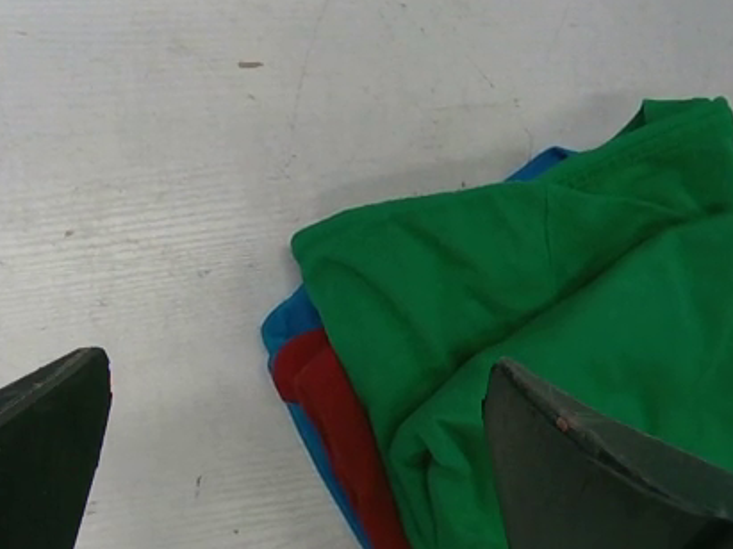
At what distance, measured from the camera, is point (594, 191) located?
312 millimetres

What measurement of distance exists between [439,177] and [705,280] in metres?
0.137

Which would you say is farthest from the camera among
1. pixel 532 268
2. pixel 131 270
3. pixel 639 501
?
pixel 131 270

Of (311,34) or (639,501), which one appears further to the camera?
(311,34)

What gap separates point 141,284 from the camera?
13.09 inches

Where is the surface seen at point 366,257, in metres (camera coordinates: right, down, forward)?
(0.000, -0.007, 0.304)

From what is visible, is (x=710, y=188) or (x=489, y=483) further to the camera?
(x=710, y=188)

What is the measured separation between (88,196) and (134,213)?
23 mm

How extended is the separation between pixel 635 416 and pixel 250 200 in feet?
0.679

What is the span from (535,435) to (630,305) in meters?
0.206

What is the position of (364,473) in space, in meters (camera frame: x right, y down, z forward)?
(-0.001, 0.086, 0.304)

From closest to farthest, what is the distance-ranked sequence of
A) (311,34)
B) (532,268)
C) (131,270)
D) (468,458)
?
(468,458) < (532,268) < (131,270) < (311,34)

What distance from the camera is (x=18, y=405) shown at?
0.344ft

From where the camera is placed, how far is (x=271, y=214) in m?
0.352

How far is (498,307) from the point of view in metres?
0.305

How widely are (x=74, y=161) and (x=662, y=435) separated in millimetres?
310

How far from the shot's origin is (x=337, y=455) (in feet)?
0.995

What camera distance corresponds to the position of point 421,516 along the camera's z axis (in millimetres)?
296

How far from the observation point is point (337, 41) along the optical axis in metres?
0.369

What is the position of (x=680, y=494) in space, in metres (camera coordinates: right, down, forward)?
(0.034, 0.024, 0.079)

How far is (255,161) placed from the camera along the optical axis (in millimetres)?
352

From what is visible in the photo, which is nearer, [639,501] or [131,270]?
[639,501]

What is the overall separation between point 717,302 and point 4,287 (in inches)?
12.74
